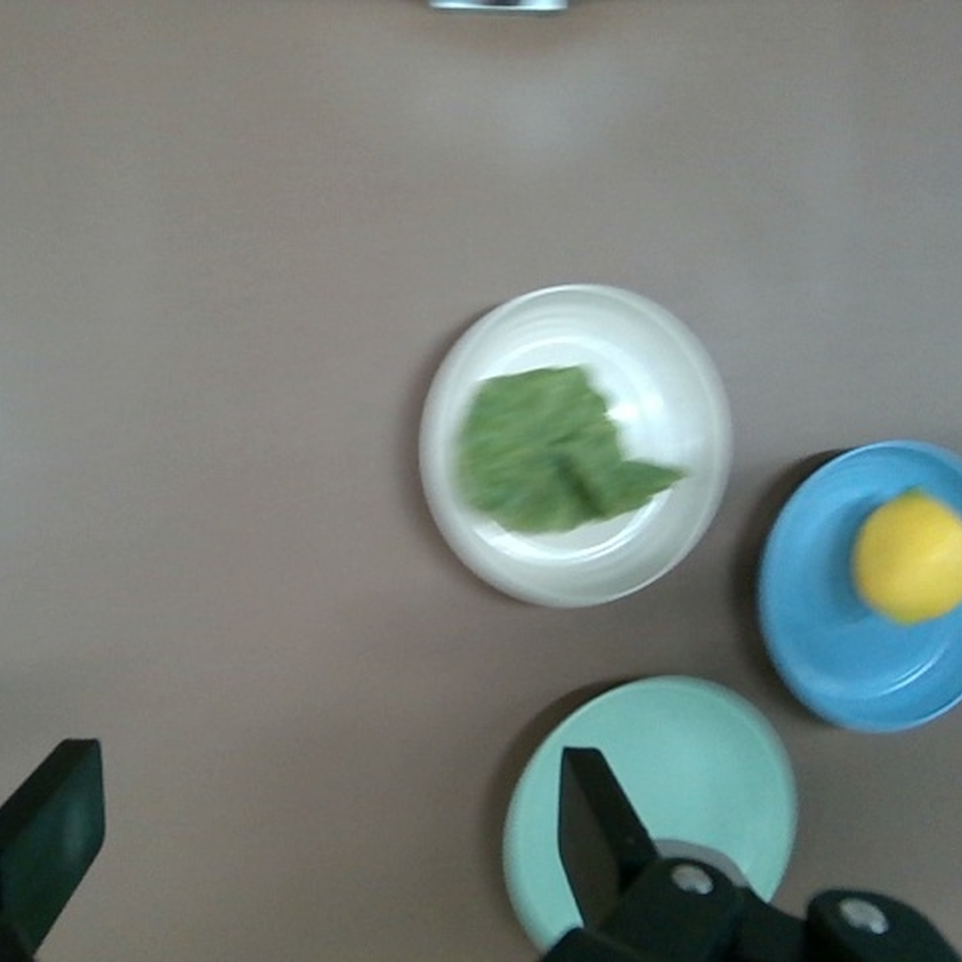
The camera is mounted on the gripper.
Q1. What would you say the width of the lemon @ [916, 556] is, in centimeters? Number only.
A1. 7.7

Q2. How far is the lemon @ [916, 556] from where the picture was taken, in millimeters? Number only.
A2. 479

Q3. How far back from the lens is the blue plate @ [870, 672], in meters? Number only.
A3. 0.527

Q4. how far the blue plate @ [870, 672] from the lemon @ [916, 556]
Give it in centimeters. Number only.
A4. 9.6

